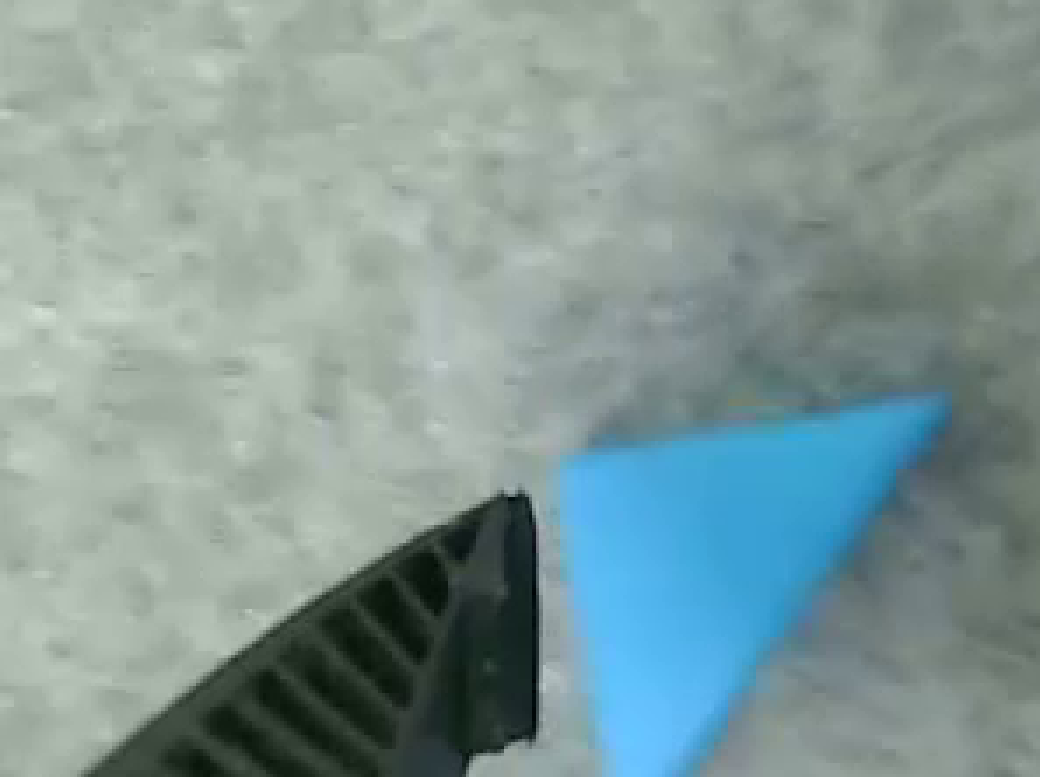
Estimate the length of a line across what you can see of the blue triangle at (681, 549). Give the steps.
True size ≈ 2.3 cm
Opposite edges: (564, 465), (789, 626)
Apparent size = √((789 − 564)² + (626 − 465)²) = 277 px
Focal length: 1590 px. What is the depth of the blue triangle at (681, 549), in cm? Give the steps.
Distance = focal length × true size / apparent size = 1590 × 2.3 / 277 = 13.2 cm
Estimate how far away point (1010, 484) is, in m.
0.138
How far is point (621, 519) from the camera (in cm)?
13.4
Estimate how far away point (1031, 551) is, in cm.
13.8
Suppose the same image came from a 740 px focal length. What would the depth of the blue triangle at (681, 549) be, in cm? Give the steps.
Distance = focal length × true size / apparent size = 740 × 2.3 / 277 = 6.1 cm
